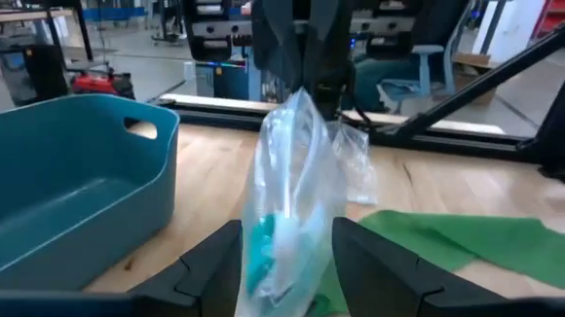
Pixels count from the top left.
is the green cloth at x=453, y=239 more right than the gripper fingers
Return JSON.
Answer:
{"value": true}
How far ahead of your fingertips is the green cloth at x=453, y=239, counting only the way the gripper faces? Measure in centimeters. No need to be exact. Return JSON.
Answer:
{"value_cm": 20}
